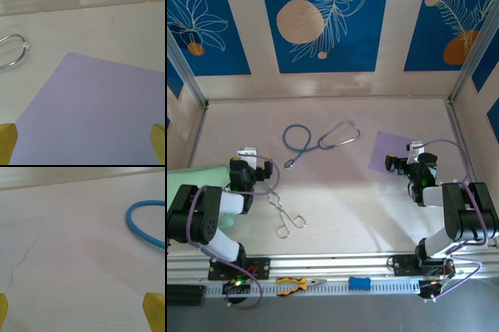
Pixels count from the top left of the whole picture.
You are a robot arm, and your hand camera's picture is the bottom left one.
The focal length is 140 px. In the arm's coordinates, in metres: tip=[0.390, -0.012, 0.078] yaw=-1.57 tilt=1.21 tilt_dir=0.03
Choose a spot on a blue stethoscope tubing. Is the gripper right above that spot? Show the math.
Blue stethoscope tubing: pixel (129, 222)
Where the gripper would land: (80, 325)
Gap right in the picture ≈ 0.089 m
Gap up in the picture ≈ 0.146 m
Picture right, in the arm's axes = (cos(yaw), sin(yaw)) = (cos(-1.57), sin(-1.57)) = (0.001, -1.000)
Picture up, in the arm's axes = (-sin(yaw), cos(yaw)) = (1.000, 0.001)
Move = gap right × picture right + gap up × picture up = 0.089 × (0.001, -1.000) + 0.146 × (1.000, 0.001) = (0.146, -0.089) m
Goal = tip + move = (0.390, -0.012) + (0.146, -0.089) = (0.536, -0.101) m
Length of the move = √(0.146² + (-0.089)²) = 0.171 m
Lined up (within 0.02 m)? 0.171 ≥ 0.02, so no
